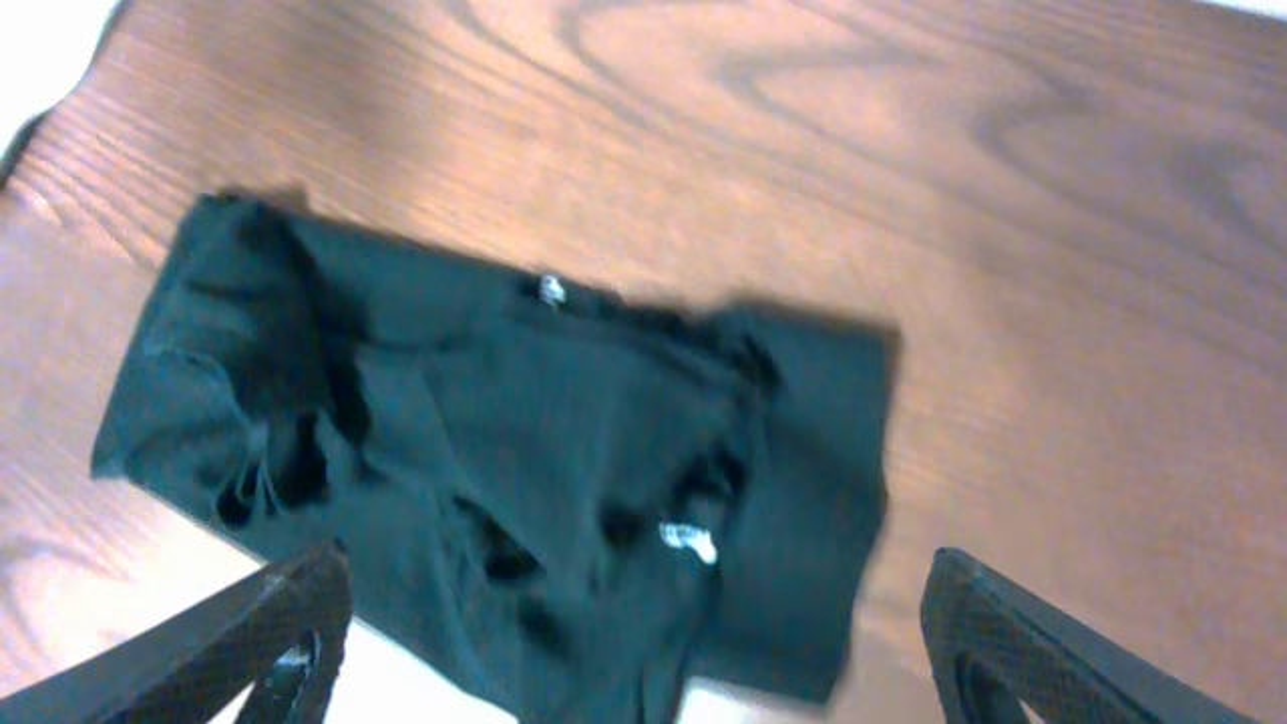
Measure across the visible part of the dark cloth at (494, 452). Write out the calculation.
True size ≈ 22.1 cm
Endpoints: (447, 673), (532, 274)
Size in the image = √((532 - 447)² + (673 - 274)²) = 408 px
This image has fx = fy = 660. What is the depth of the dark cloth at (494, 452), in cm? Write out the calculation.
Depth = focal length × true size / size in the image = 660 × 22.1 / 408 = 35.8 cm
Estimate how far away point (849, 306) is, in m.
0.33
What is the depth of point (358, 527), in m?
0.37
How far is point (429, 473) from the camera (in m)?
0.34
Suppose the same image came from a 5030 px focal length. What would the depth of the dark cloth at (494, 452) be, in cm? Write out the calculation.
Depth = focal length × true size / size in the image = 5030 × 22.1 / 408 = 272.5 cm
